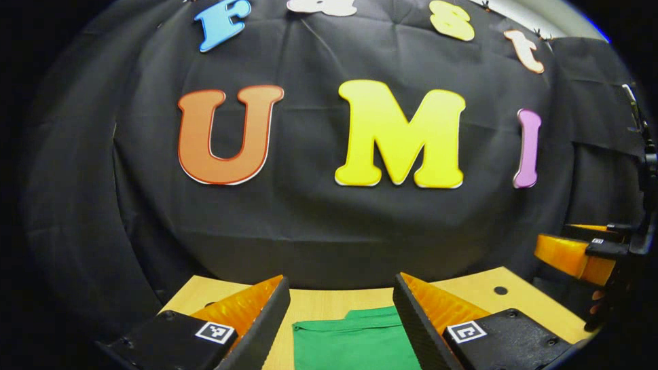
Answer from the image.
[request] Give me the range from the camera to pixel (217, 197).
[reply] About 484 millimetres.
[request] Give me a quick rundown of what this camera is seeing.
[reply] A light wooden table with a folded green cloth item on it sits in front of a black fabric backdrop. Large colourful letters are fixed to the backdrop, and two black and orange gripper fingers reach in from the bottom. Another orange and black device is visible at the right edge.
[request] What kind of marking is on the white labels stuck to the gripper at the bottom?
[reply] They have black and white square fiducial-style patterns.
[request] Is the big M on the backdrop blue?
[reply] No, the big M is yellow.
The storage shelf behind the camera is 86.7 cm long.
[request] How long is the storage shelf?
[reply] The storage shelf is 86.7 cm long.
